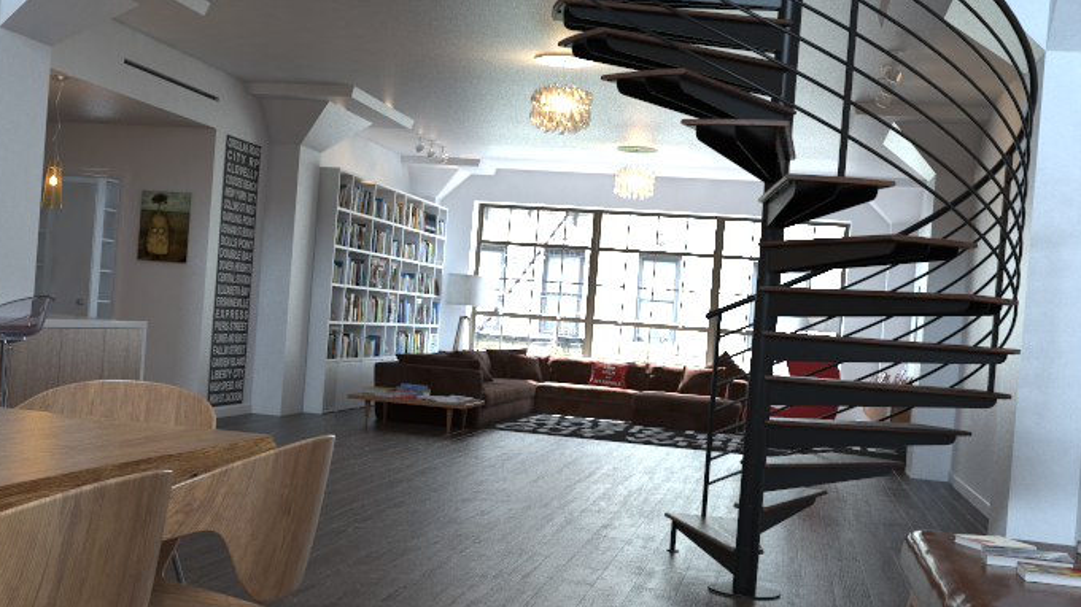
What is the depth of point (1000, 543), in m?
4.633
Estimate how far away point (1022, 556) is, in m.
4.307
